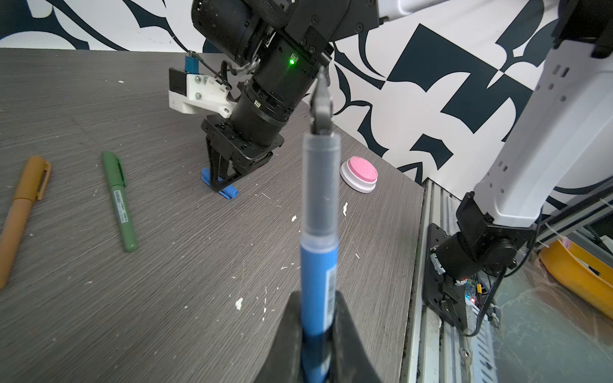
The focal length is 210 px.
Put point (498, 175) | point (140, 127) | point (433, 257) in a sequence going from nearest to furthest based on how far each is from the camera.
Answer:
point (498, 175) → point (140, 127) → point (433, 257)

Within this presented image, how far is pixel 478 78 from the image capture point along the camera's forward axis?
1.658ft

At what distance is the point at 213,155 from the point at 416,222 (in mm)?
418

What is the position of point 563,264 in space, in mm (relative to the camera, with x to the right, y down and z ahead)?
(601, 185, 515)

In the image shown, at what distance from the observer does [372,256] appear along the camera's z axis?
0.351m

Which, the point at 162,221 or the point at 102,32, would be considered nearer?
the point at 162,221

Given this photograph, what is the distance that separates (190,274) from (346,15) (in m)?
0.275

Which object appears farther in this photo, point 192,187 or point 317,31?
point 192,187

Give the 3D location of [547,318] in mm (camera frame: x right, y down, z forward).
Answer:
(457, 249, 420)

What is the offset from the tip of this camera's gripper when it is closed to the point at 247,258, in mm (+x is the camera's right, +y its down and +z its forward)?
(-81, 36, 170)

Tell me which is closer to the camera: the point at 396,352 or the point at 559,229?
the point at 396,352

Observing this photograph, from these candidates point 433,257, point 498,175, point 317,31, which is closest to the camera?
point 317,31

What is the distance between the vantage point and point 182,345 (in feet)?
0.618

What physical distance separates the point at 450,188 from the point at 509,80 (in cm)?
27.7

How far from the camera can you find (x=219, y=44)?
7.99 inches

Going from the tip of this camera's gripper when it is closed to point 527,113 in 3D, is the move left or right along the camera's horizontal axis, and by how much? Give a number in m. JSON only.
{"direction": "right", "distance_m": 0.246}

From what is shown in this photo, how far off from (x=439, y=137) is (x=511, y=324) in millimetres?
414

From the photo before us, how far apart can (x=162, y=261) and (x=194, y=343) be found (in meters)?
0.085

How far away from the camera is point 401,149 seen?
2.141 feet

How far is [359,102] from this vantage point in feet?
2.138

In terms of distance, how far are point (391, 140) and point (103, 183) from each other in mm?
641

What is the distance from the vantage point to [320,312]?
0.066 meters

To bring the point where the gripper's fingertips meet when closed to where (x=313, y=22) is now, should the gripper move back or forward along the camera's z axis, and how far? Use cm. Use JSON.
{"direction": "forward", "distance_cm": 8.1}

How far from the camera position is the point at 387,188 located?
0.514m

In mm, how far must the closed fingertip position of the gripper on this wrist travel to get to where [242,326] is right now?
164

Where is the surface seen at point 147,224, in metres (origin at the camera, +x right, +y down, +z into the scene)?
(-0.191, 0.044, 0.243)

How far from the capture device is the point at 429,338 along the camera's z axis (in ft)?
0.955
